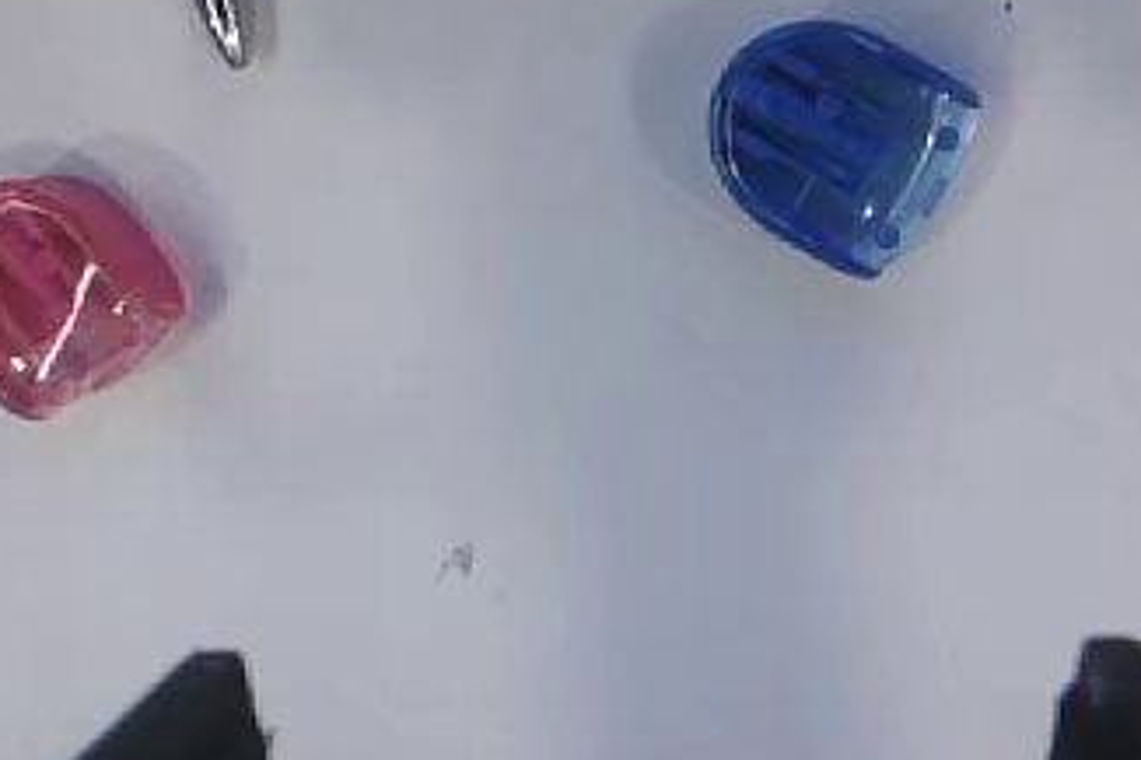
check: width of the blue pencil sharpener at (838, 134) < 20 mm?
No.
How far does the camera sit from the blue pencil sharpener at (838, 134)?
27.6 cm.
